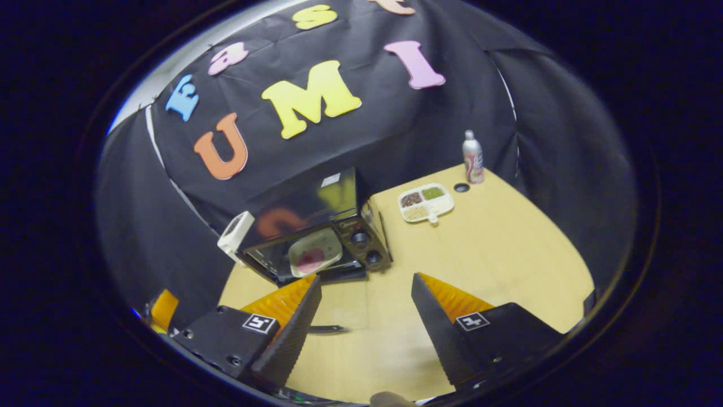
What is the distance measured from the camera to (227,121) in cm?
57.2

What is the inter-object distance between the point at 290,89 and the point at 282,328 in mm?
811

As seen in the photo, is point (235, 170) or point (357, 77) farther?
point (235, 170)

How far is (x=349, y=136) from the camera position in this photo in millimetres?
662

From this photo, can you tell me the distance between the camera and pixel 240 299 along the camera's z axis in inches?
19.86

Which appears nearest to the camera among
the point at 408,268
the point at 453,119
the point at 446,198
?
the point at 408,268

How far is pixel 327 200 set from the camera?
378mm

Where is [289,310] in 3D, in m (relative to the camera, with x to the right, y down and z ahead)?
(-0.044, 0.070, 0.086)

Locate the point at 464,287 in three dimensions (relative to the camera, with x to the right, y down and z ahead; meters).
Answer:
(0.197, 0.174, 0.276)

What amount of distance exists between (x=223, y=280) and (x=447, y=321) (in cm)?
108.1

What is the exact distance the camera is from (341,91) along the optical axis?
560 millimetres

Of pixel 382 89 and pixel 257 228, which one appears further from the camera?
pixel 382 89

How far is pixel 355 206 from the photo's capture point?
31.4cm

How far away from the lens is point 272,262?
0.440 m

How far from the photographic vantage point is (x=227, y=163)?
65.8 centimetres

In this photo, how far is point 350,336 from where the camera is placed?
0.281 meters

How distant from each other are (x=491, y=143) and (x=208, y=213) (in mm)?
1573

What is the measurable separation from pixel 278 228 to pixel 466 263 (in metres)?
0.413

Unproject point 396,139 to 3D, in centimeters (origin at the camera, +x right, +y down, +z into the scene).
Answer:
(13.7, -30.6, 66.6)

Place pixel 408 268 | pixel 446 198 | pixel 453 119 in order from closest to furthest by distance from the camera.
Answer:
pixel 408 268
pixel 446 198
pixel 453 119

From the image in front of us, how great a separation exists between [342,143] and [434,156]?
1.290 ft

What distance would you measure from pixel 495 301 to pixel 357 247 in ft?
0.980

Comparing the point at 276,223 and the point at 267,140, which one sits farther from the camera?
the point at 267,140
